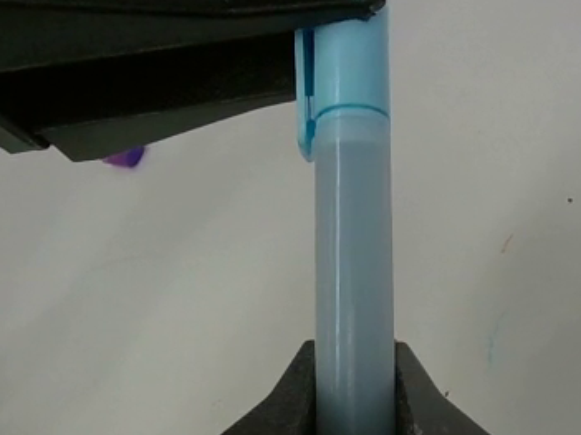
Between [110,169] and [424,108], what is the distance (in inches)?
10.79

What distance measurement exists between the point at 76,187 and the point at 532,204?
1.251 feet

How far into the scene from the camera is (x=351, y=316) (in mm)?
109

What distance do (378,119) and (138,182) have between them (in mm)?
449

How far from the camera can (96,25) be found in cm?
11.5

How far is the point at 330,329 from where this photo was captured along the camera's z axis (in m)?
0.110

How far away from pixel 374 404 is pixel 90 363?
0.397m

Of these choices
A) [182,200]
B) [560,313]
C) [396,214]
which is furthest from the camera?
[182,200]

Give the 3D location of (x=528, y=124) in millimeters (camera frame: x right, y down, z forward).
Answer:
(155, -60, 411)

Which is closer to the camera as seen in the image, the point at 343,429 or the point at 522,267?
the point at 343,429

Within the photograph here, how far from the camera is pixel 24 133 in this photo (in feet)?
0.500

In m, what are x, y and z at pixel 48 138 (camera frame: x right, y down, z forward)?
(-0.054, -0.018, 0.156)

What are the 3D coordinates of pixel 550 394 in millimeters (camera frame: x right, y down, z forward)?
(134, 91, 316)

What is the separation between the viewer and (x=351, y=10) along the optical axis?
11.8cm

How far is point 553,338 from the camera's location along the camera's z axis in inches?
13.02

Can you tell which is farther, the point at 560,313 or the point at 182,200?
the point at 182,200

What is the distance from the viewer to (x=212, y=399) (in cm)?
40.5

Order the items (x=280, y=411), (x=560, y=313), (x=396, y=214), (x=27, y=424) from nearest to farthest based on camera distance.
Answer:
(x=280, y=411) < (x=560, y=313) < (x=396, y=214) < (x=27, y=424)

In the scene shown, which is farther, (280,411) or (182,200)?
(182,200)

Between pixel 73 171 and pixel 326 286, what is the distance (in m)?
0.520

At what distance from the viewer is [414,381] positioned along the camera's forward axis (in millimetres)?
114

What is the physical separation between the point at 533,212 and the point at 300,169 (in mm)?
174

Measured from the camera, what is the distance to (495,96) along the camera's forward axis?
43.5cm
